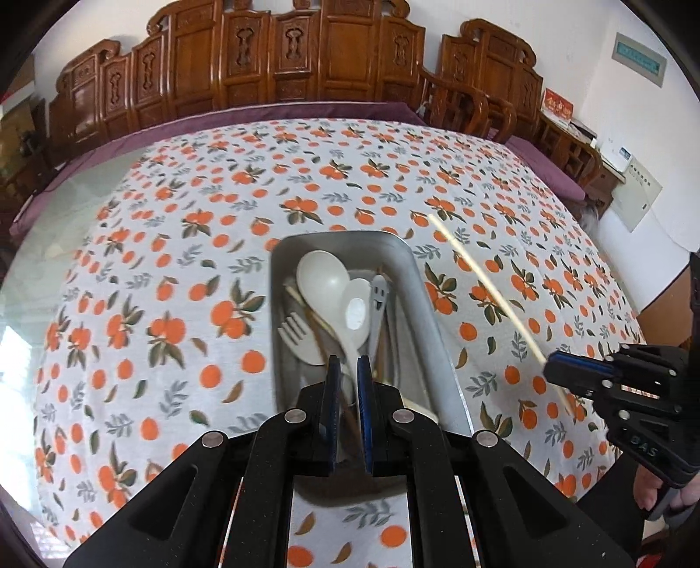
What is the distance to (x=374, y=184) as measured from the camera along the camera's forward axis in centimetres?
38.3

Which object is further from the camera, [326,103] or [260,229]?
[326,103]

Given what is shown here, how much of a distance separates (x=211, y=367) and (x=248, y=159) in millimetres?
362

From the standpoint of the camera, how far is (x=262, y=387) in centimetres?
20.4

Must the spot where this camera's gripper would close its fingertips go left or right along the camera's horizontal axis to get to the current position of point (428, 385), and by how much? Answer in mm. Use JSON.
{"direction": "right", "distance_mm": 69}

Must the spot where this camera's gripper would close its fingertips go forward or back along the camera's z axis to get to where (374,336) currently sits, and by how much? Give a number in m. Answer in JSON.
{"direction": "forward", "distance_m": 0.094}

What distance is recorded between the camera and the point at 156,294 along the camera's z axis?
0.781 ft

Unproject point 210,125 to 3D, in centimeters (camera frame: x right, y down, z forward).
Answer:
(-52.9, -65.1, 76.5)

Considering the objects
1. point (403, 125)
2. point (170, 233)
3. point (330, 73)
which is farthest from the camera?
point (330, 73)

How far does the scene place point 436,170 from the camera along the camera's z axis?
441 mm

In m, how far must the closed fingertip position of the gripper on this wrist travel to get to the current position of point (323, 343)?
0.094

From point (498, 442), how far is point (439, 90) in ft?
3.829

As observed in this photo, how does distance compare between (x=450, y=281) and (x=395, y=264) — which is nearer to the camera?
(x=395, y=264)

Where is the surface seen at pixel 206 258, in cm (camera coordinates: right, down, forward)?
(-16.2, -4.4, 27.2)

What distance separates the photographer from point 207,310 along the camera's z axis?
237 mm

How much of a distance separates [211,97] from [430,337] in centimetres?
131.9

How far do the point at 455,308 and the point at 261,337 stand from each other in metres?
0.195

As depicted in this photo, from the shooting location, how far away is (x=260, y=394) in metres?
0.200

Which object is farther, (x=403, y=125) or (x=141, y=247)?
(x=403, y=125)

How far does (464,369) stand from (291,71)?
127.2cm

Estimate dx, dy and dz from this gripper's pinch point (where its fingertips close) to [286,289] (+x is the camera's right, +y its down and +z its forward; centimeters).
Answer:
(-5.4, -4.1, 9.7)

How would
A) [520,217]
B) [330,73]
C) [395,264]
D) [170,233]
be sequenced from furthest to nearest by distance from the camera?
[330,73] > [520,217] > [170,233] > [395,264]

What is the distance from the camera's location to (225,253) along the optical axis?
0.912 ft

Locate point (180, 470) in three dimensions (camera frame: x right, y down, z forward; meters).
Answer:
(-0.046, 0.047, 0.051)

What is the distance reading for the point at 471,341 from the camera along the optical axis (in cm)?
24.9

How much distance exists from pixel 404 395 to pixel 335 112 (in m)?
1.034

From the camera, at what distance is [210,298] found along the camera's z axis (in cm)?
24.5
